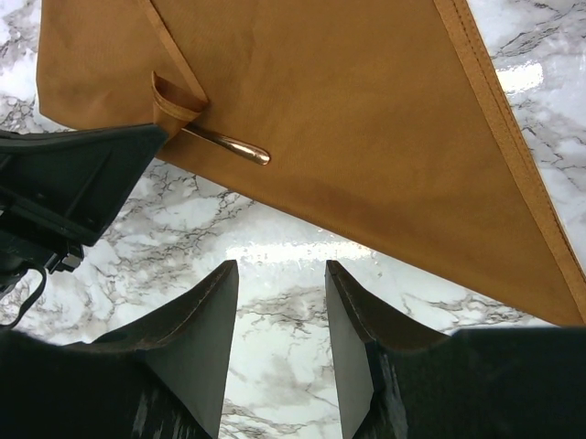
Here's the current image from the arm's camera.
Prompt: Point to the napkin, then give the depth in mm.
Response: <366, 119>, 235 mm

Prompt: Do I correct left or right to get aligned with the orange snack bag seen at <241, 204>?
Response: This photo doesn't show any orange snack bag.

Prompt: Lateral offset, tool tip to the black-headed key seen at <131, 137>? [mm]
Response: There isn't a black-headed key in this view.

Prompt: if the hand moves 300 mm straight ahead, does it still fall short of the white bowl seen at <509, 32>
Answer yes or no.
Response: This photo doesn't show any white bowl.

